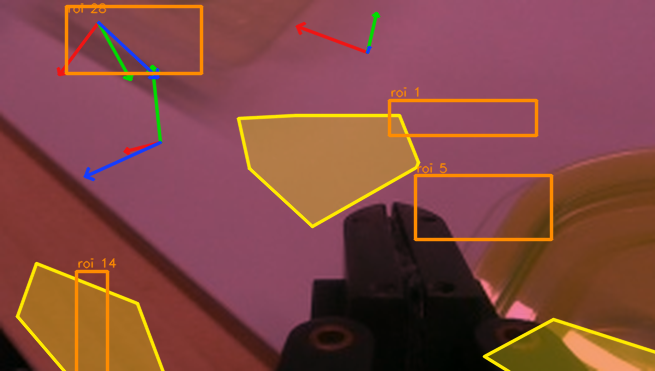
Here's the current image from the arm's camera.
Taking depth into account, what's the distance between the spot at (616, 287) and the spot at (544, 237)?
It's about 26 mm.
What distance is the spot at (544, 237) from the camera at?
173 mm from the camera.
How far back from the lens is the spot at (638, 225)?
Roughly 169 mm from the viewpoint.
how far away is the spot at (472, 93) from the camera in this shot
The camera is 207 mm from the spot at (472, 93).
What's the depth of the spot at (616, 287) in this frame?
Estimated at 163 mm.
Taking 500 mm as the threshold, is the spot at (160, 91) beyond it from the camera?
No.
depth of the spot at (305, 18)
The depth is 246 mm.
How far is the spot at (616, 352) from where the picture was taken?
Estimated at 154 mm.
